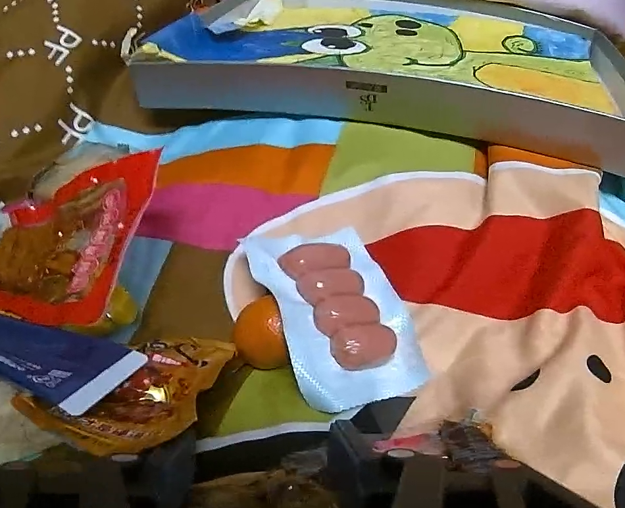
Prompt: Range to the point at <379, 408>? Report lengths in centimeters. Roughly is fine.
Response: about 19 cm

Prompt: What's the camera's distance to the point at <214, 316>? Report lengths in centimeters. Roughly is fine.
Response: about 23 cm

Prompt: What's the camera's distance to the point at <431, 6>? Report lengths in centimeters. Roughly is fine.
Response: about 44 cm

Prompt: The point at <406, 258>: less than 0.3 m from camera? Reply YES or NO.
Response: YES

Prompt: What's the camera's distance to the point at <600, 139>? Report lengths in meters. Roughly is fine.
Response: about 0.24 m

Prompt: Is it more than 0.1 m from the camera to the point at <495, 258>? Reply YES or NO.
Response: YES

